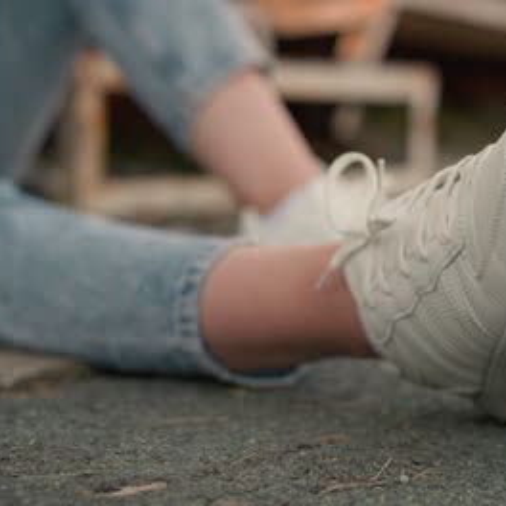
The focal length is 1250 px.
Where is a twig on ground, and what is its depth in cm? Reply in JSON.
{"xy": [129, 489], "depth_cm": 81.9}
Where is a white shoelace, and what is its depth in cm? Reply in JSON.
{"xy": [390, 211], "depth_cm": 99.3}
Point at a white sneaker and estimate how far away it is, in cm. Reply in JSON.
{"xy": [489, 255], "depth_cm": 89.2}
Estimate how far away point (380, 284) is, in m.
0.961
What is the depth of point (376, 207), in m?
0.996
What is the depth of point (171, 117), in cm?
121.8
